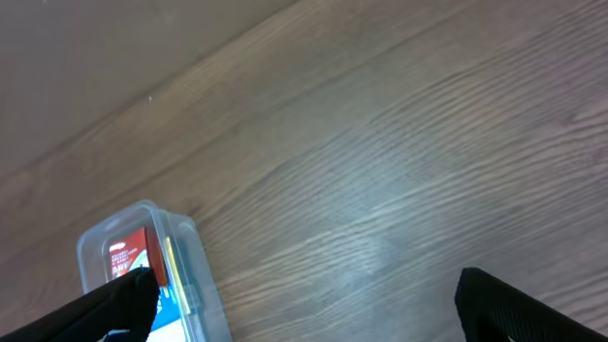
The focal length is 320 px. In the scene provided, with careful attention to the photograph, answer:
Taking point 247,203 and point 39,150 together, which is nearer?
point 247,203

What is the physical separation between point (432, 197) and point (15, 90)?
658 mm

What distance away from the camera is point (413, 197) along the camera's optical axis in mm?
412

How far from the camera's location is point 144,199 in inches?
21.18

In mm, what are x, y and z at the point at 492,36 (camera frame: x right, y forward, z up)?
(258, 427, 185)

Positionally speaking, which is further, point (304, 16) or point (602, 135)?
point (304, 16)

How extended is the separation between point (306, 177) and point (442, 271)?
0.215 metres

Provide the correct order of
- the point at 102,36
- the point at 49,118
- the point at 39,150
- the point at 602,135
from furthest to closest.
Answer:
the point at 39,150 → the point at 49,118 → the point at 102,36 → the point at 602,135

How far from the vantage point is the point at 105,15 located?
1.472 feet

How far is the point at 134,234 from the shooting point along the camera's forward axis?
45.0cm

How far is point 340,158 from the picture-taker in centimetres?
45.2

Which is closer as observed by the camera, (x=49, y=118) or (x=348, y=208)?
(x=348, y=208)

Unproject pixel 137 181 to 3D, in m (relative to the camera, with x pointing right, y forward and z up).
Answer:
(-0.293, 0.550, -0.019)

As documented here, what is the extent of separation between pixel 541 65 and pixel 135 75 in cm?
62.7

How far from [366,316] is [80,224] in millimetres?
523

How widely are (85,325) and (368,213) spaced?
0.382m

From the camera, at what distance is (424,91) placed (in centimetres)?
43.8

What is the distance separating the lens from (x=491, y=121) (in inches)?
15.91

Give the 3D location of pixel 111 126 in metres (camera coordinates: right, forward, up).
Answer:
(-0.370, 0.598, 0.086)

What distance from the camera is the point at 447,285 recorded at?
0.378m

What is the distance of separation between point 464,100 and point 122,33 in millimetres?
514

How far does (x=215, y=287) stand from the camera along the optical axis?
0.461m

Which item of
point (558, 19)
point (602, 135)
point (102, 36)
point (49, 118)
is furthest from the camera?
point (49, 118)
